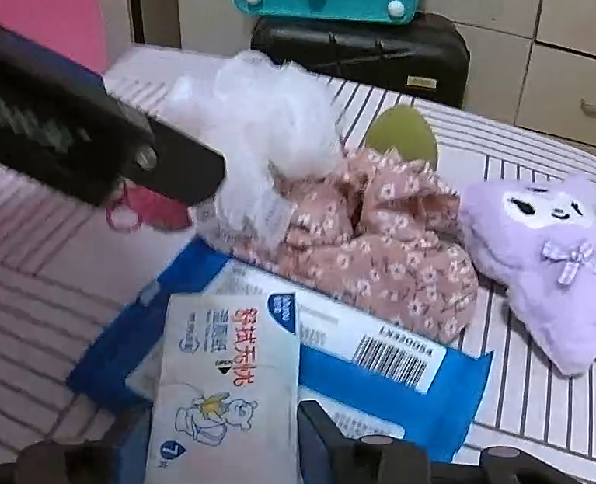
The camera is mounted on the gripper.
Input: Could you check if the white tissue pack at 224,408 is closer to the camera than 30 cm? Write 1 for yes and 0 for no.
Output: 1
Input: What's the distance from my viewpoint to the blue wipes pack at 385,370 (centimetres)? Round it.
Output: 18 cm
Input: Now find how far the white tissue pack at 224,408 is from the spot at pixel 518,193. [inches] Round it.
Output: 6 in
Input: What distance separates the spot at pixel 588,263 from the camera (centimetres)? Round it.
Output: 21 cm
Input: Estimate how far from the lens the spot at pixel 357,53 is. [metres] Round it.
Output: 0.84 m
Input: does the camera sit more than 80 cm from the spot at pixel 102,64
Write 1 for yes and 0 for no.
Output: 0
